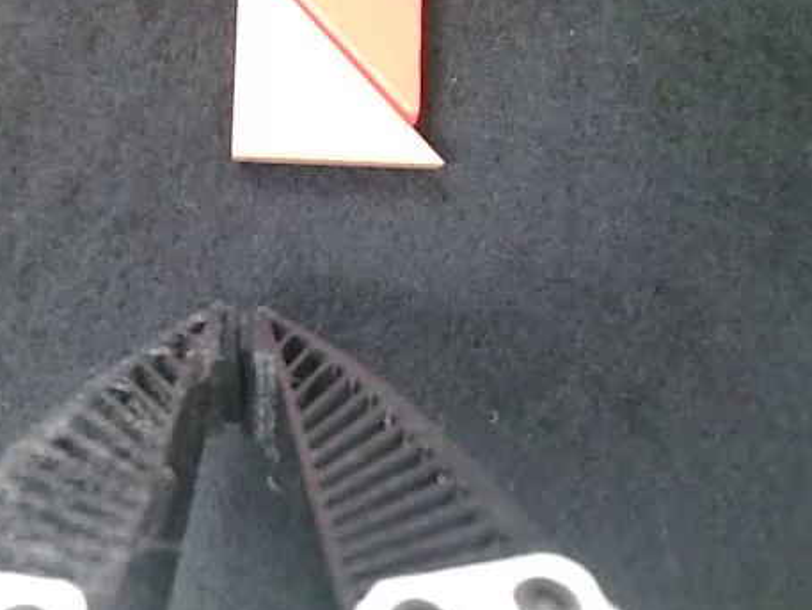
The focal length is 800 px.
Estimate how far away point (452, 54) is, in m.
0.140
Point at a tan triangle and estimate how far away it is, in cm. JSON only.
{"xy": [306, 109], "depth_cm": 13.2}
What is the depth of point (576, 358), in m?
0.137
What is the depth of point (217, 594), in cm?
13.3
